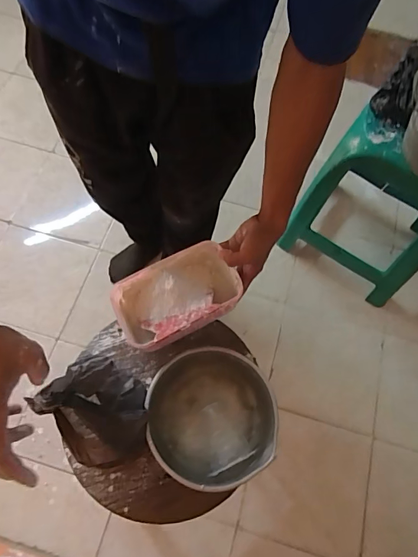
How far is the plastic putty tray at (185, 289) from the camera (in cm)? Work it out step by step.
Edge pixels: (119, 325), (233, 268)
True size: about 20.0 cm
Apparent size = sqrt((233 - 119)^2 + (325 - 268)^2) = 127 px
Focal length: about 390 px
Distance = focal length * true size / apparent size = 390 * 20.0 / 127 = 61.4 cm
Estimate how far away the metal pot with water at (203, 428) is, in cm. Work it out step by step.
Edge pixels: (211, 346), (211, 492)
True size: about 21.7 cm
Apparent size = 492 - 346 = 146 px
Distance = focal length * true size / apparent size = 390 * 21.7 / 146 = 58.0 cm
